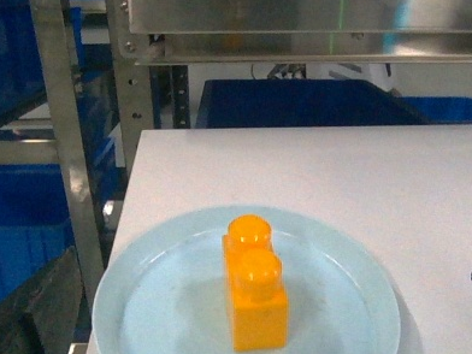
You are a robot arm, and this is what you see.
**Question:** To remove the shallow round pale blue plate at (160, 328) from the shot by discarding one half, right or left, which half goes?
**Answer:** left

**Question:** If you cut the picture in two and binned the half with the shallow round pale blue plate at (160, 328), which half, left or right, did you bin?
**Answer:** left

